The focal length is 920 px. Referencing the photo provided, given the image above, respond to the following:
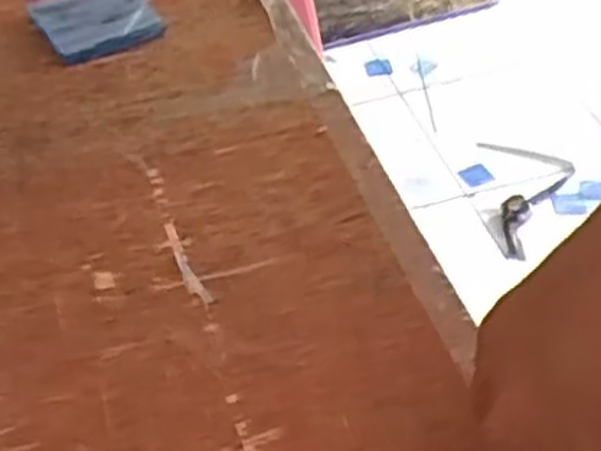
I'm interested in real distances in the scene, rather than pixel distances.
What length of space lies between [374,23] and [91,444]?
6.139 feet

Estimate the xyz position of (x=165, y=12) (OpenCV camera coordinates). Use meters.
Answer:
(-0.061, -0.096, 0.417)

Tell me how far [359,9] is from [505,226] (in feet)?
2.434

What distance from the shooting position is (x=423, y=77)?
188.7cm

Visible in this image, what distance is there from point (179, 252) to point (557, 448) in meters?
0.165

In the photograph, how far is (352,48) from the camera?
75.91 inches

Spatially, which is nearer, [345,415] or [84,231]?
[345,415]

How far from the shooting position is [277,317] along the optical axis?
0.293 meters

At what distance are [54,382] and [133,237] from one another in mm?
63

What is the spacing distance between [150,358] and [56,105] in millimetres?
137

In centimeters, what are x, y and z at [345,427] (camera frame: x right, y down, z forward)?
(1.3, 5.8, 26.5)

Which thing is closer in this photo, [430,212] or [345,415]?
[345,415]

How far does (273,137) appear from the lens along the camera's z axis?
35.6 cm

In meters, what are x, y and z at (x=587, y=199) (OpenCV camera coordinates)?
(0.493, -0.043, 1.632)

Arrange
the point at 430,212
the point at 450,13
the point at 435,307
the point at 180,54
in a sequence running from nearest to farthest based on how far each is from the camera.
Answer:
the point at 435,307 → the point at 180,54 → the point at 430,212 → the point at 450,13

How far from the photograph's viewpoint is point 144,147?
1.141ft

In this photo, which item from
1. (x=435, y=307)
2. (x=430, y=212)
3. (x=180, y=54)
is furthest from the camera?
(x=430, y=212)

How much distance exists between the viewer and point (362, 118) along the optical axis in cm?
182.4

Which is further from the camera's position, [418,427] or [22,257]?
[22,257]

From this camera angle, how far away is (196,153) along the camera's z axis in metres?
0.349

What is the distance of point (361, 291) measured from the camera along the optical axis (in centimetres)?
30.0

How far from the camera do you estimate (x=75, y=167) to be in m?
0.342

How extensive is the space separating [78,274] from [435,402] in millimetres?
123
